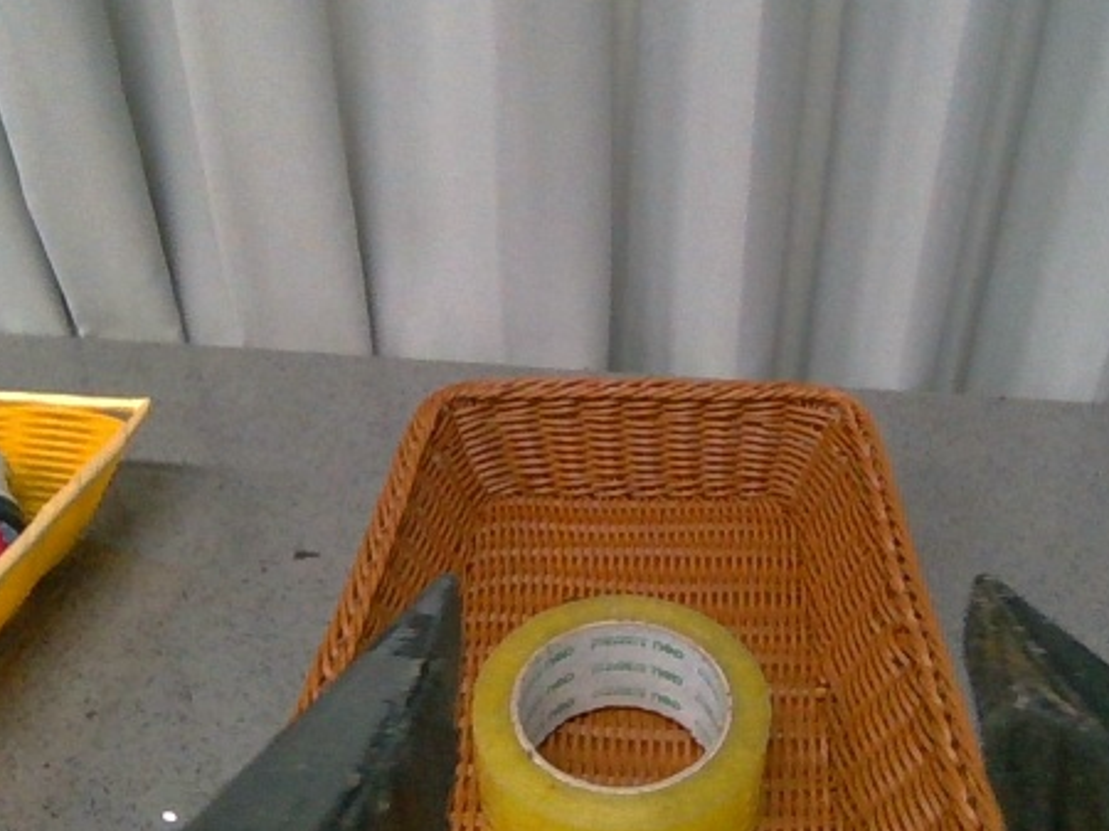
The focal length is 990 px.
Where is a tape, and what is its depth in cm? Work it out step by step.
Location: (614, 829)
Endpoints: (476, 755), (765, 755)
Span in the image = 765 - 476 = 289 px
Real span ≈ 10.3 cm
Distance from the camera = focal length * real span / span in the image = 990 * 10.3 / 289 = 35.3 cm
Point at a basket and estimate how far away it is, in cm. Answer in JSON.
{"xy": [821, 565], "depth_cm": 49.1}
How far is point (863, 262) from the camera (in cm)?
66.7
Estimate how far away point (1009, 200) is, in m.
0.647
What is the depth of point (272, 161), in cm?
64.1
